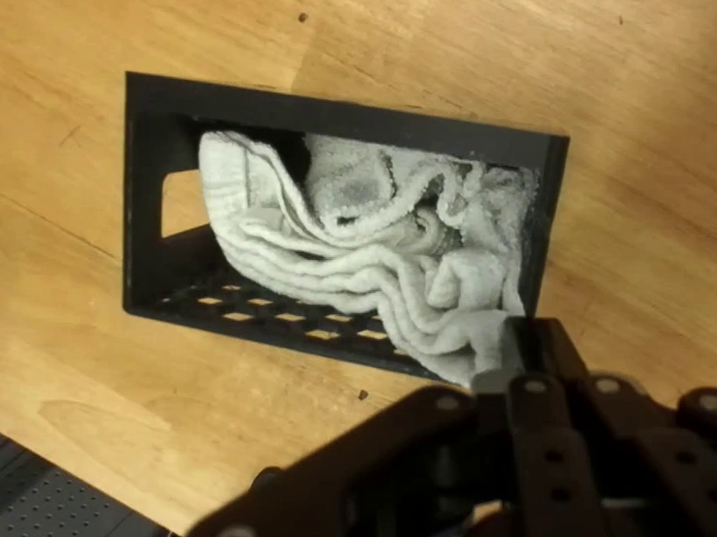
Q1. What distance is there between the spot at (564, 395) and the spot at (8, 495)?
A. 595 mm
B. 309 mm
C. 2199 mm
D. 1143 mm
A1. D

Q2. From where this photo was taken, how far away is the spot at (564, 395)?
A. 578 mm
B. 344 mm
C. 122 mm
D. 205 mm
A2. C

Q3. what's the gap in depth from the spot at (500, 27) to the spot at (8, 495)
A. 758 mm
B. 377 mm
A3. A

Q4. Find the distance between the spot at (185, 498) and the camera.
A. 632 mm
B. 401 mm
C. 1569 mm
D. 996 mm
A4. B

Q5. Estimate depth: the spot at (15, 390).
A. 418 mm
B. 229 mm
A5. A

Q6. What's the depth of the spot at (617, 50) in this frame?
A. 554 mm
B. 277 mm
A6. B

